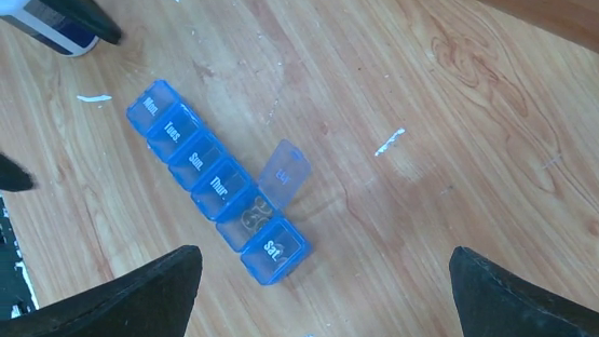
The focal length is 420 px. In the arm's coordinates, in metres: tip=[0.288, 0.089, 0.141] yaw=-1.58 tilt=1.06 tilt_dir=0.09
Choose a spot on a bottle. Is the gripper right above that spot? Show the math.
Bottle: pixel (23, 11)
Where the gripper would land: (368, 270)
Gap right in the picture ≈ -0.240 m
Gap up in the picture ≈ 0.183 m
Picture right, in the arm's axes = (cos(yaw), sin(yaw)) = (cos(-1.58), sin(-1.58)) = (-0.009, -1.000)
Picture up, in the arm's axes = (-sin(yaw), cos(yaw)) = (1.000, -0.009)
Move = gap right × picture right + gap up × picture up = -0.240 × (-0.009, -1.000) + 0.183 × (1.000, -0.009) = (0.185, 0.238) m
New position = tip + move = (0.288, 0.089) + (0.185, 0.238) = (0.473, 0.327) m
Distance to move = √(0.185² + 0.238²) = 0.301 m
Lined up (within 0.02 m)? 0.301 ≥ 0.02, so no
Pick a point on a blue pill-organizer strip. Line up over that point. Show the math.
Blue pill-organizer strip: pixel (245, 209)
Where the gripper would land: (368, 270)
Gap right in the picture ≈ -0.080 m
Gap up in the picture ≈ 0.040 m
Picture right, in the arm's axes = (cos(yaw), sin(yaw)) = (cos(-1.58), sin(-1.58)) = (-0.009, -1.000)
Picture up, in the arm's axes = (-sin(yaw), cos(yaw)) = (1.000, -0.009)
Move = gap right × picture right + gap up × picture up = -0.080 × (-0.009, -1.000) + 0.040 × (1.000, -0.009) = (0.041, 0.080) m
New position = tip + move = (0.288, 0.089) + (0.041, 0.080) = (0.329, 0.169) m
Distance to move = √(0.041² + 0.080²) = 0.090 m
Lined up to begin with (within 0.02 m)? 0.090 ≥ 0.02, so no
